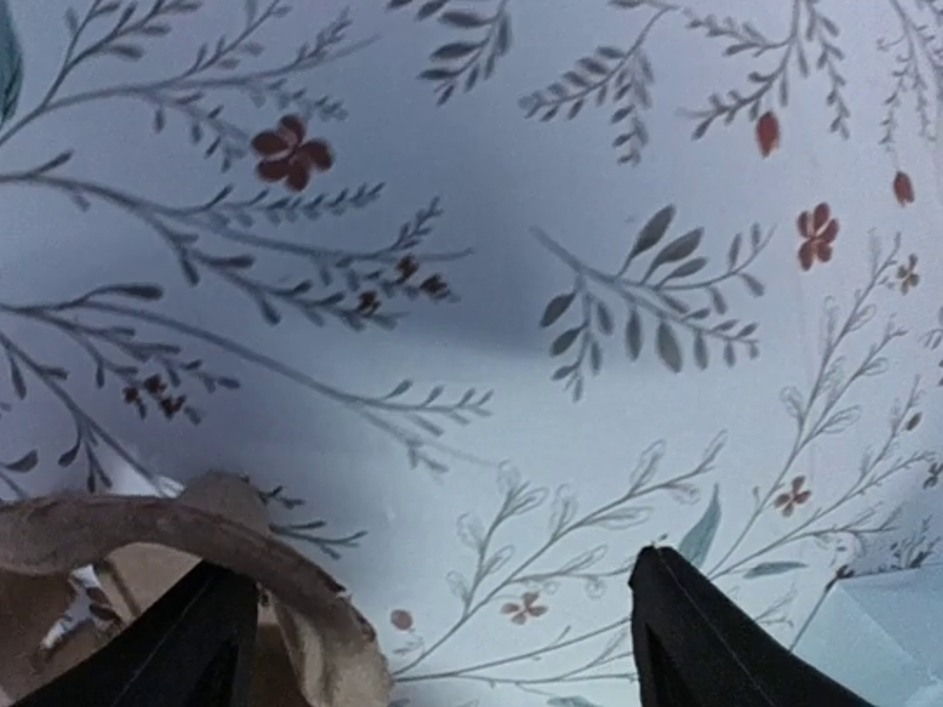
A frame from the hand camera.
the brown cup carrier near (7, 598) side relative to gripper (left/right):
left
